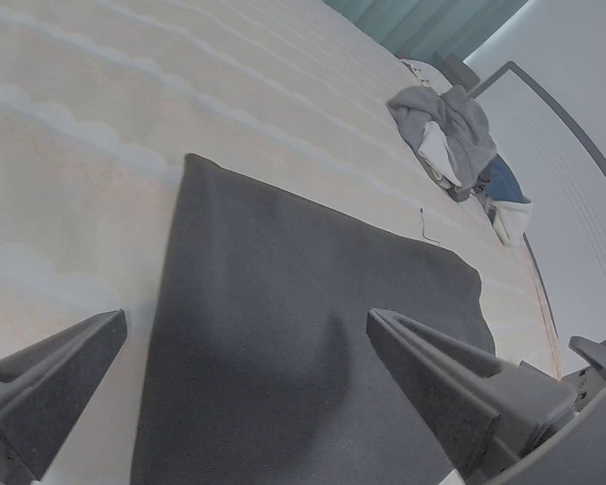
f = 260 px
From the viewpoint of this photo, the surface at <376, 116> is 388 mm away.
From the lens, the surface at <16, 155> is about 71 mm away.
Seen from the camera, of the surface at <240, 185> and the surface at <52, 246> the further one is the surface at <240, 185>.
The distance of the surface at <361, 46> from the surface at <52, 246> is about 907 mm.
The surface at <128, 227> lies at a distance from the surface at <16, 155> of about 67 mm.
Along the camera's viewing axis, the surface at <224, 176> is 135 mm out.
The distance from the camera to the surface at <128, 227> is 103 mm.
